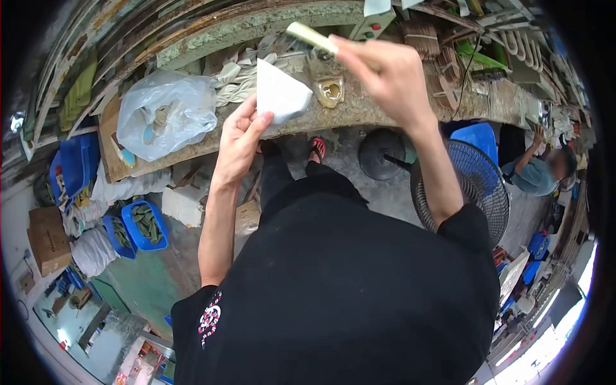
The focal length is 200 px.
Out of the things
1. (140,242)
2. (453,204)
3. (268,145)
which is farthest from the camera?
(140,242)

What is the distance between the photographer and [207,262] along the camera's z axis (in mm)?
348

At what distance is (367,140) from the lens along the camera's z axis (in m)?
1.356

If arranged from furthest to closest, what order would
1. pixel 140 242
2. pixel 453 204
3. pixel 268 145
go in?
pixel 140 242 > pixel 268 145 > pixel 453 204

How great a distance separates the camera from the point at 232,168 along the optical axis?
26.2 centimetres

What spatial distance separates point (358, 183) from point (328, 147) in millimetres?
373

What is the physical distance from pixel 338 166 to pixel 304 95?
1245 millimetres

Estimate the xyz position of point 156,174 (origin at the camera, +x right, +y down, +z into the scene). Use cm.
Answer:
(-111.8, -15.5, 123.3)

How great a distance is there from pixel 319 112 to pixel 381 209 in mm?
1172

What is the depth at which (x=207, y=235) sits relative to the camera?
33.1 cm

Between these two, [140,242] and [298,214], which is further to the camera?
[140,242]

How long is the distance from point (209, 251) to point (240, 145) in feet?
0.731

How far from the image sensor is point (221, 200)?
307mm

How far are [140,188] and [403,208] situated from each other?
216.1 centimetres

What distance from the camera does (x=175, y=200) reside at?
42.76 inches

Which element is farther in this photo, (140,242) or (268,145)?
(140,242)

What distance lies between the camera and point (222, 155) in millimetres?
258

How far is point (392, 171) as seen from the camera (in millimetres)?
1454

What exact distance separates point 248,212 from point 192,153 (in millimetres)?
481

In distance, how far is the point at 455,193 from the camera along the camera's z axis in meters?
0.263

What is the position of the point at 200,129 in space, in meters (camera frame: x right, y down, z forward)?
(-0.347, -0.222, 0.594)

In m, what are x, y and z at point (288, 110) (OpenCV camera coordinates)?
(-0.016, -0.111, 0.246)
